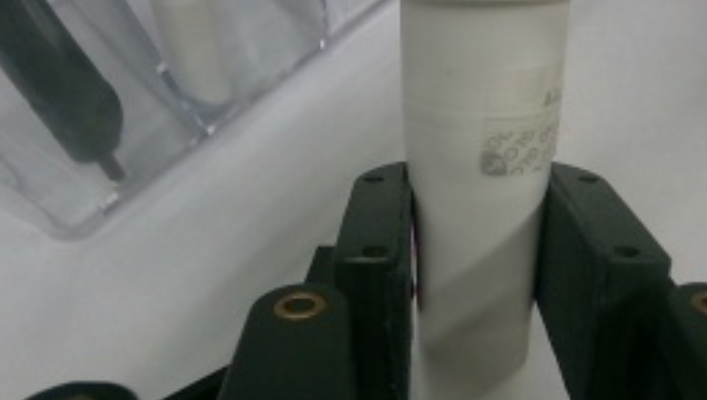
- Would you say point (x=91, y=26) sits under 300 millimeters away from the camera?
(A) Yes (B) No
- (A) Yes
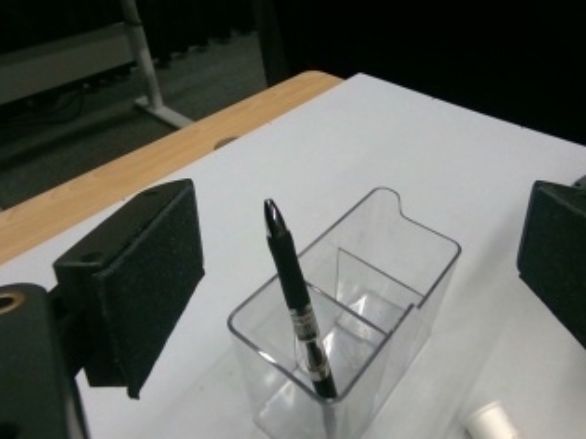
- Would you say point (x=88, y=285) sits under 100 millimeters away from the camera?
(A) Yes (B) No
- (A) Yes
